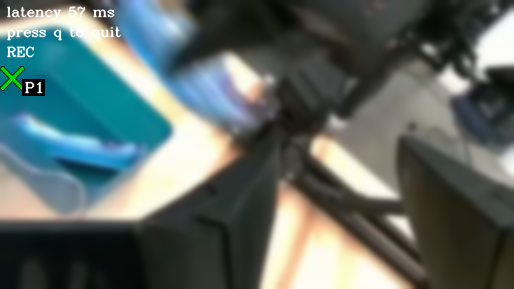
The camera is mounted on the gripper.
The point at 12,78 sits 44.5 cm from the gripper's fingertips.
